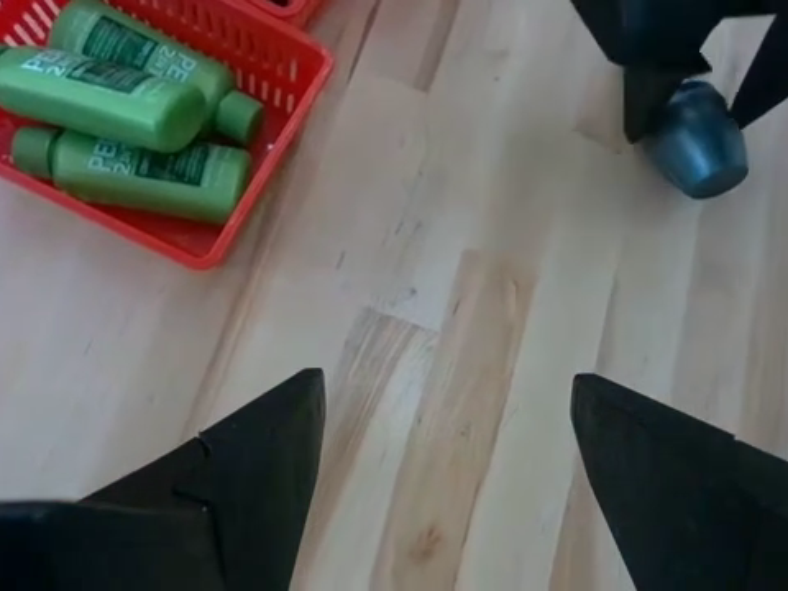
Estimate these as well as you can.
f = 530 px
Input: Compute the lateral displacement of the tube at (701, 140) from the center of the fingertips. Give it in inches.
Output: Around 6.0 inches right.
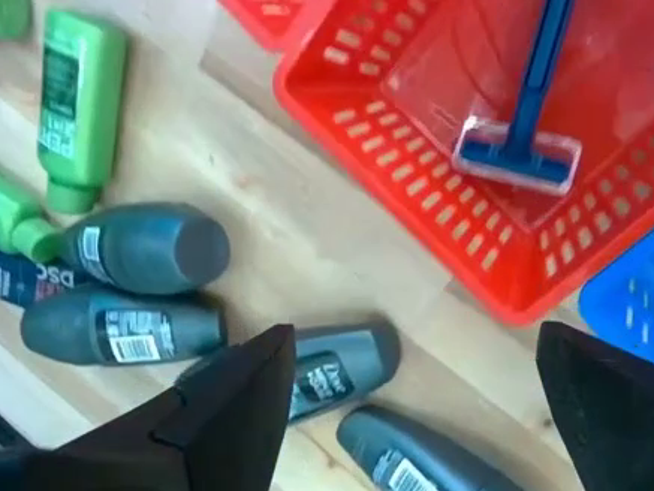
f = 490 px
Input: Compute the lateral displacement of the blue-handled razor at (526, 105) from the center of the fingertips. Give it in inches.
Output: Around 1.5 inches right.
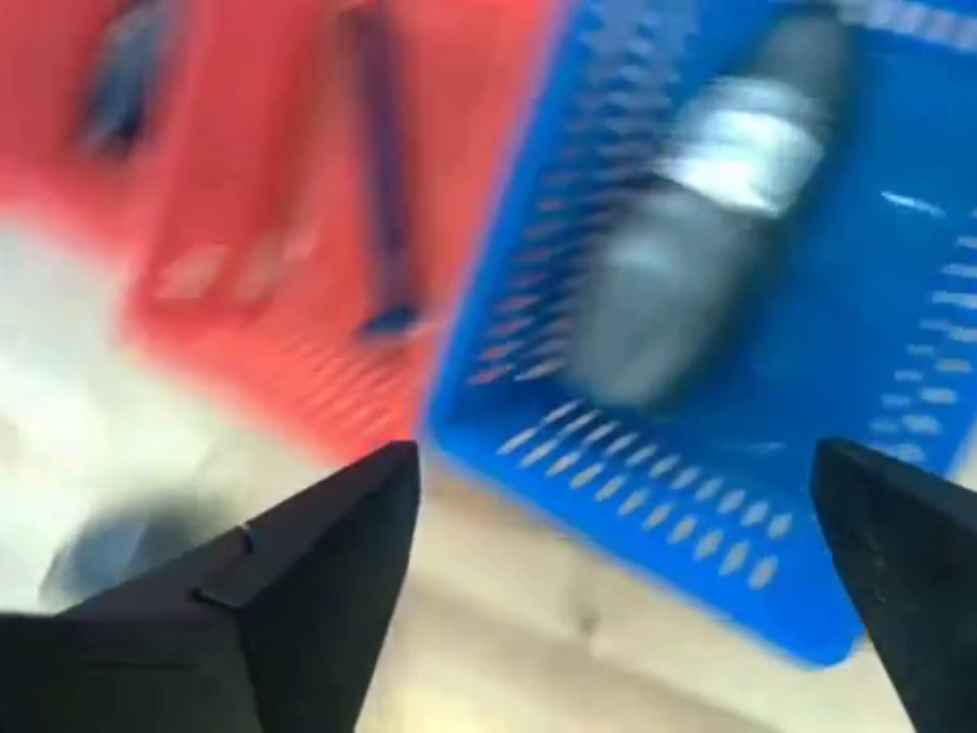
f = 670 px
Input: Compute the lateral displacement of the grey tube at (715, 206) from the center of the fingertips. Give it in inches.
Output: Around 0.9 inches right.
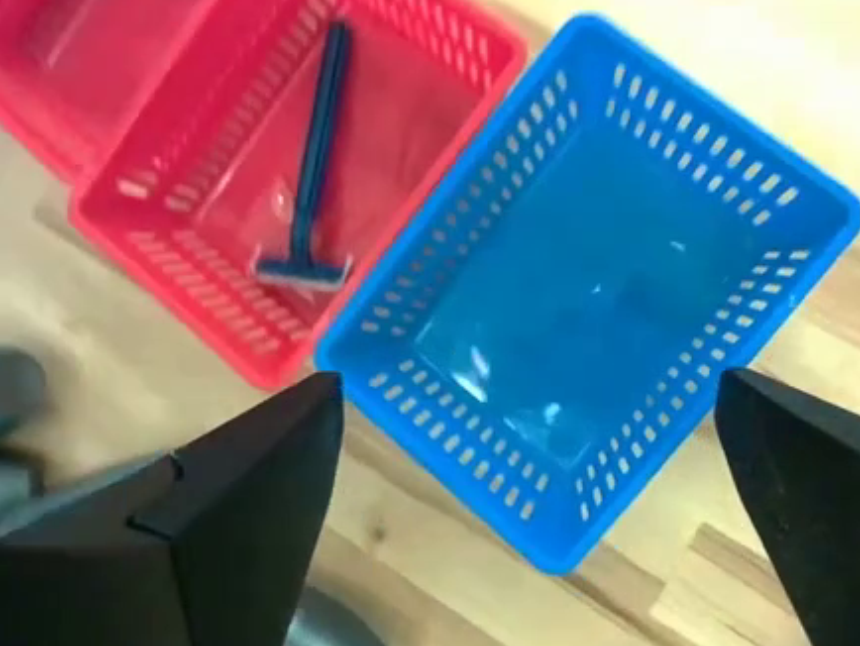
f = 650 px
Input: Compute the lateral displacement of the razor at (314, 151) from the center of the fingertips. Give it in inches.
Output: Around 3.3 inches left.
